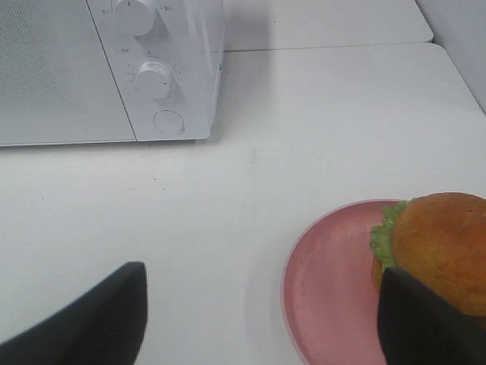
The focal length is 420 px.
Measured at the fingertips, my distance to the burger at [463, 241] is 20.8 cm.
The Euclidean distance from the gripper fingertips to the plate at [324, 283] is 28.7 cm.
